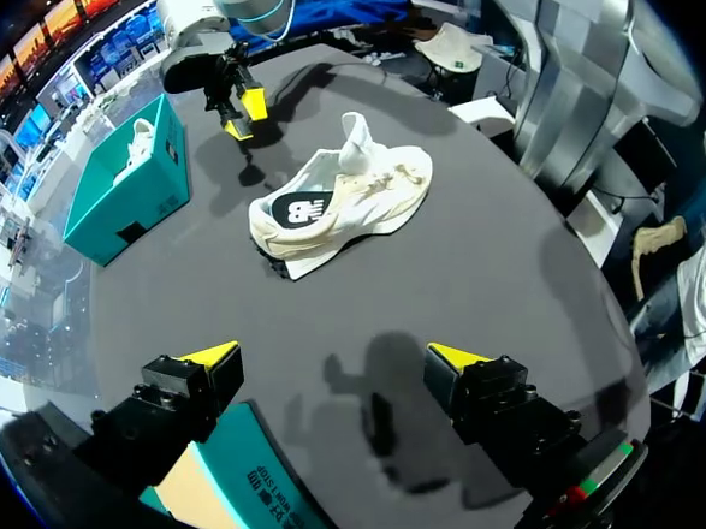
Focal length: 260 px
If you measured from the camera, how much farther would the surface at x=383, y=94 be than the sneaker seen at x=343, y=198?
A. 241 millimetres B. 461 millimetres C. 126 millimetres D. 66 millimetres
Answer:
A
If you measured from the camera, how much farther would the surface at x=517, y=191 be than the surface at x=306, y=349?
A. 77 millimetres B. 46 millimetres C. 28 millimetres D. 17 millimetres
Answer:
A
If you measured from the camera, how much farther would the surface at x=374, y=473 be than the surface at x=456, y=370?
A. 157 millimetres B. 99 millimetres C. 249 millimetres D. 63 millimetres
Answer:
A
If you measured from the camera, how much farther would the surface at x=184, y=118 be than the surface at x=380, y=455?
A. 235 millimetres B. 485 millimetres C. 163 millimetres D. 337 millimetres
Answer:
D
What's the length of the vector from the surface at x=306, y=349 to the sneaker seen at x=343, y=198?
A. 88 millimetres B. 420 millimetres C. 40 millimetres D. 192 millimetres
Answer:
D
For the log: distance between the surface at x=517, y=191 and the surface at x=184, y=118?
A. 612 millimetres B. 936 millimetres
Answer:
B
